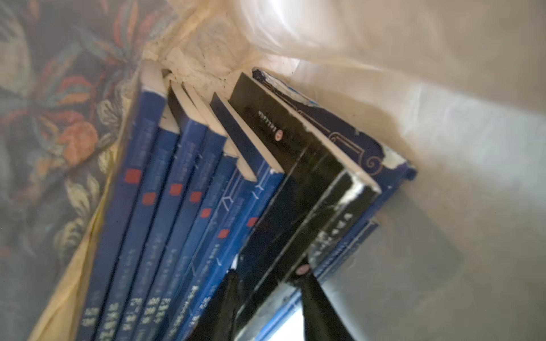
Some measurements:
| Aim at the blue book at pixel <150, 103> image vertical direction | Up. |
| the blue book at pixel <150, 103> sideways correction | Left: 2 inches. |
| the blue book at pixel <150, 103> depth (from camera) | 3 inches. |
